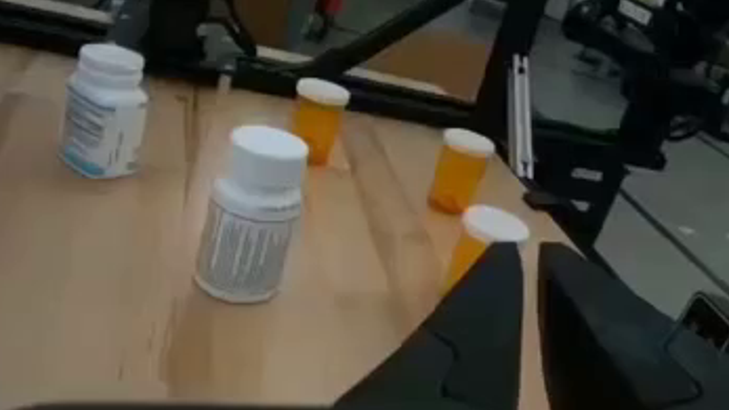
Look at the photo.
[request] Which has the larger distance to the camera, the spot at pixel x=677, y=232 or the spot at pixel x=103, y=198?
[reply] spot at pixel x=677, y=232
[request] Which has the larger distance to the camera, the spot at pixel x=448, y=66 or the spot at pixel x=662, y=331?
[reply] spot at pixel x=448, y=66
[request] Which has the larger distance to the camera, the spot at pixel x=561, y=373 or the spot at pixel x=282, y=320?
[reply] spot at pixel x=282, y=320
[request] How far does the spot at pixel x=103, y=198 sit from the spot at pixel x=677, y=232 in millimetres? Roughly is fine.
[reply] 3198
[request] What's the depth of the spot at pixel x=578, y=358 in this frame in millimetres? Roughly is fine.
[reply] 79
